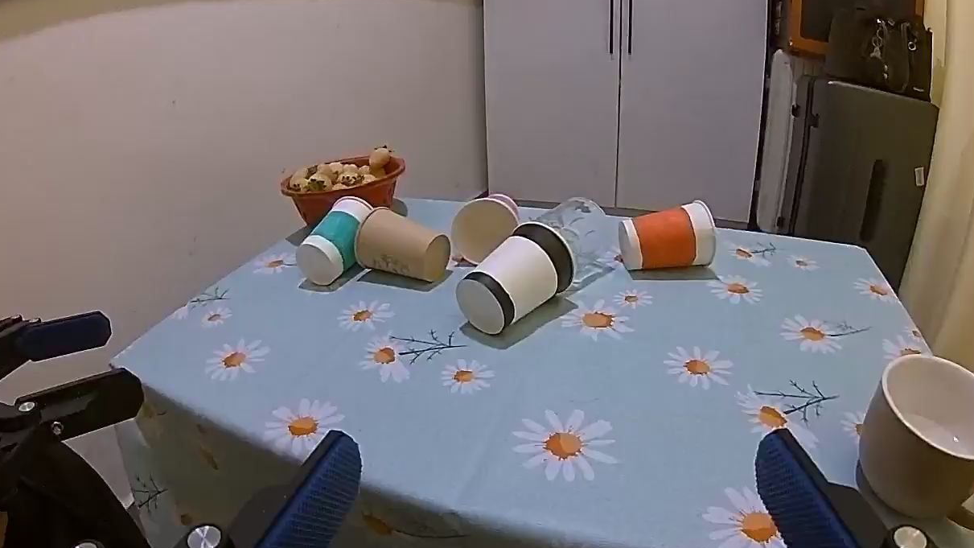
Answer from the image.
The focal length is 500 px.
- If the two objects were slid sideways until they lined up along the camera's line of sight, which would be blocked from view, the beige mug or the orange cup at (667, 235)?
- The orange cup.
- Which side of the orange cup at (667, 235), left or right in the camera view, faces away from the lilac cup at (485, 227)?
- Right.
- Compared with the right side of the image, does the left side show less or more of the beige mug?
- Less.
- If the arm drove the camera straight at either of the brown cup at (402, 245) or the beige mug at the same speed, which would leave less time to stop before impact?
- The beige mug.
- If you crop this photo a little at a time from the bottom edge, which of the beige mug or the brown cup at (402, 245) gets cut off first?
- The beige mug.
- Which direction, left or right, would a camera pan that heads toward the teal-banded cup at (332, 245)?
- Left.
